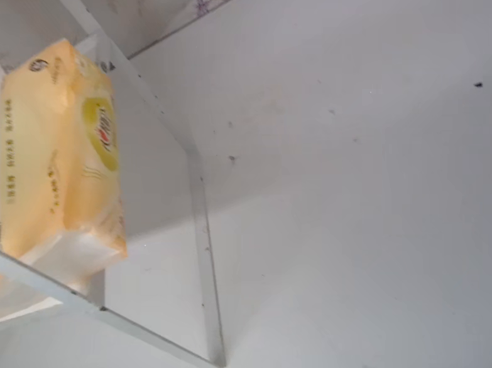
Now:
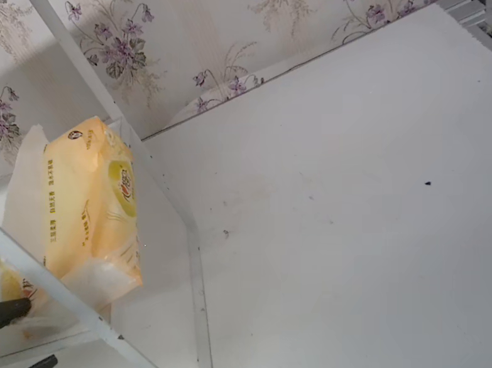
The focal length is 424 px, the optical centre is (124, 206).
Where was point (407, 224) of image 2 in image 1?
[451, 138]
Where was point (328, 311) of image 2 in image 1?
[351, 247]
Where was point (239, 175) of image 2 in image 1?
[246, 89]
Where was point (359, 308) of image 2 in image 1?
[389, 242]
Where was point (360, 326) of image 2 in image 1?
[389, 263]
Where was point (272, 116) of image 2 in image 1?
[285, 13]
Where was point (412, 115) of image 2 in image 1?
out of view
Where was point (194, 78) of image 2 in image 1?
out of view
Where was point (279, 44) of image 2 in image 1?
out of view
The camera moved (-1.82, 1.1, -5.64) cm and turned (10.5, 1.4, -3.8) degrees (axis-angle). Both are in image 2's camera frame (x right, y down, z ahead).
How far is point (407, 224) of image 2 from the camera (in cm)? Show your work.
In image 1: (451, 138)
Lens distortion: small
Without the rotation = (451, 138) rotated by (-10.5, -1.4, 3.8) degrees = (433, 238)
Parallax in x = 433 - 407 = 26 px
Pixels from centre = 433 - 124 = 309 px
Depth = (focal length * move right - pixels from centre * move ahead) / parallax = (424 * (-1.82) - 309 * (-5.64)) / 26 = (-771.68 - (-1742.76)) / 26 = 971.08 / 26 = 37.3 cm
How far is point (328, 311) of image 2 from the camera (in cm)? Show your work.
In image 1: (351, 247)
Lens distortion: small, but non-square pixels can throw off triangulation
Depth ≈ 35.6 cm
